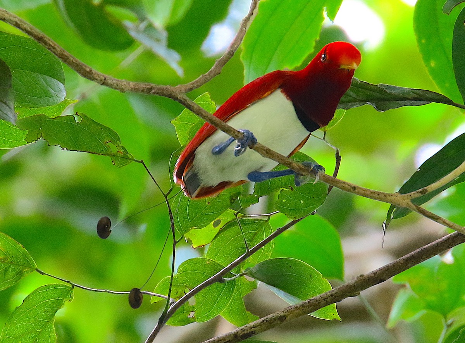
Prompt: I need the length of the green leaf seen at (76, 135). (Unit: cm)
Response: approximately 7.3cm

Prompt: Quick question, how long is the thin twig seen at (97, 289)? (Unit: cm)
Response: approximately 8.5cm

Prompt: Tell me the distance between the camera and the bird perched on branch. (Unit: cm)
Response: approximately 47.9cm

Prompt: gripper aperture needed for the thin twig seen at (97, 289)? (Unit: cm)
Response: approximately 0.2cm

